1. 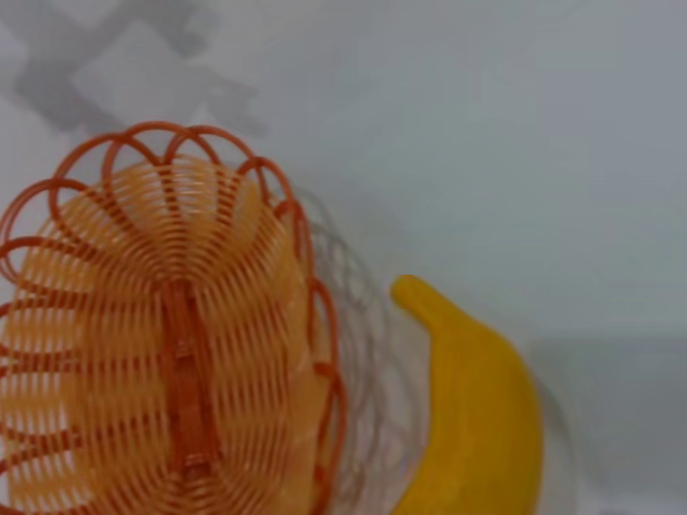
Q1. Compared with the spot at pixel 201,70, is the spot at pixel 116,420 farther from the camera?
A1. no

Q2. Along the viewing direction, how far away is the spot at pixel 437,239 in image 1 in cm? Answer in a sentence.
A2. The spot at pixel 437,239 in image 1 sits 28.2 cm from the camera.

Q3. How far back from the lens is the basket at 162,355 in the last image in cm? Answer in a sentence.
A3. In camera coordinates, the basket at 162,355 in the last image has a depth of 25.0 cm.

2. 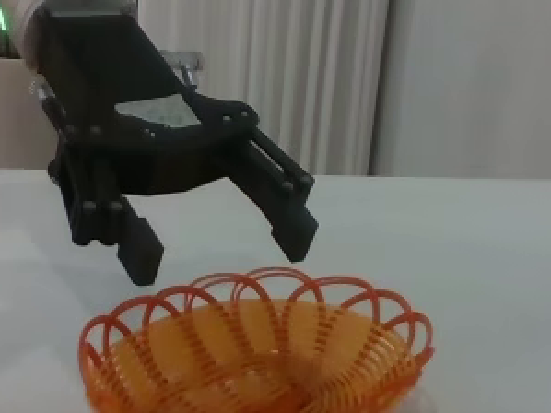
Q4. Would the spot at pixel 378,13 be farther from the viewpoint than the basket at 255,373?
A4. yes

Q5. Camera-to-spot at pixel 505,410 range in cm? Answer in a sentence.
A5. The camera is separated from the spot at pixel 505,410 by 56.4 cm.

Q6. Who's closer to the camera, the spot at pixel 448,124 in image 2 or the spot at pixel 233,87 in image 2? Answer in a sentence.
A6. In the depth comparison of the spot at pixel 448,124 in image 2 and the spot at pixel 233,87 in image 2, the closer one is the spot at pixel 448,124 in image 2.

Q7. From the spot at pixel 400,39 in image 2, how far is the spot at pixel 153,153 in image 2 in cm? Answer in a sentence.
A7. From the spot at pixel 400,39 in image 2 to the spot at pixel 153,153 in image 2 it is 130.4 cm.

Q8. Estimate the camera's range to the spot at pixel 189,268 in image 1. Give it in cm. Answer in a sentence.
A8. The range from the camera to the spot at pixel 189,268 in image 1 is 26.6 cm.

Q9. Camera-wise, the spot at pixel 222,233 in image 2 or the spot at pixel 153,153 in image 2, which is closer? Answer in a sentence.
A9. Of the spot at pixel 153,153 in image 2 and the spot at pixel 222,233 in image 2, the one nearer the lens is the spot at pixel 153,153 in image 2.

